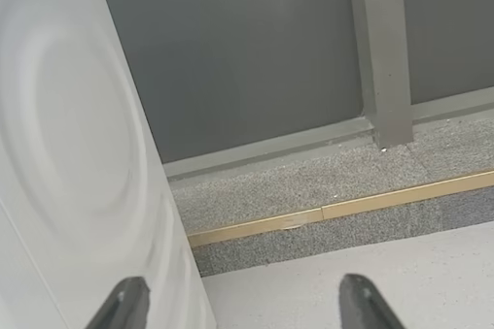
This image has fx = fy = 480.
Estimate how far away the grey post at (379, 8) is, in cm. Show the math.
Physical size: about 9.9 cm
Edges: (353, 11), (402, 6)
Size in the image = sqrt((402 - 353)^2 + (11 - 6)^2) = 49 px
Depth = focal length * physical size / size in the image = 480 * 9.9 / 49 = 97.0 cm
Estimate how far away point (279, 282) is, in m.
0.991
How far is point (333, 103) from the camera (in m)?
1.156
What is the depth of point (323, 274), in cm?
97.8
